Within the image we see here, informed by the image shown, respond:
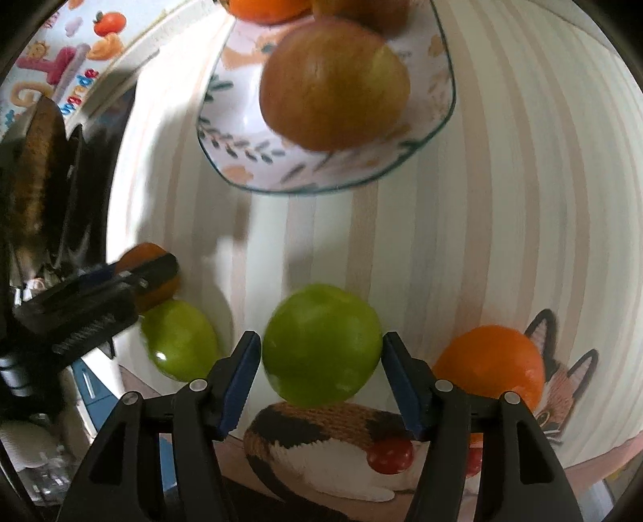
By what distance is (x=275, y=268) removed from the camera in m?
0.151

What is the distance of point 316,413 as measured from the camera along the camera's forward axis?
0.494 ft

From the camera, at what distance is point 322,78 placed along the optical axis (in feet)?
0.234

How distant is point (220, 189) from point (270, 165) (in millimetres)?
54

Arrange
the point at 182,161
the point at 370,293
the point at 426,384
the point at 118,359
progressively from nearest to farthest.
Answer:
1. the point at 426,384
2. the point at 370,293
3. the point at 182,161
4. the point at 118,359

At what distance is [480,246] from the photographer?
11.3 cm

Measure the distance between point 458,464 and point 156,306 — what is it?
0.595 ft

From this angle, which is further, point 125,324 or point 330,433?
point 330,433

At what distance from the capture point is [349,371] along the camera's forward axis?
0.090m

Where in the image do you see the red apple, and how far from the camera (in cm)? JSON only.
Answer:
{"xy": [333, 84], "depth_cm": 7.3}

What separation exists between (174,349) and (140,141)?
234 mm

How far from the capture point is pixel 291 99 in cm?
8.0

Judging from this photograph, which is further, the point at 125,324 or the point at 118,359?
the point at 118,359

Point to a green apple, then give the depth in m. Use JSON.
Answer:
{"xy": [321, 345], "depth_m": 0.089}

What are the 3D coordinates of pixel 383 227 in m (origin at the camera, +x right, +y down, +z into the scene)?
(0.034, -0.025, 0.129)

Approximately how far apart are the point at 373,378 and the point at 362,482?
0.105m

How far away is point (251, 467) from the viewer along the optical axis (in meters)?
0.178

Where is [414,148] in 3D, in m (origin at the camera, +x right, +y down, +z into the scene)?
(0.041, -0.054, 0.092)

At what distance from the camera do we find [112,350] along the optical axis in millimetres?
236
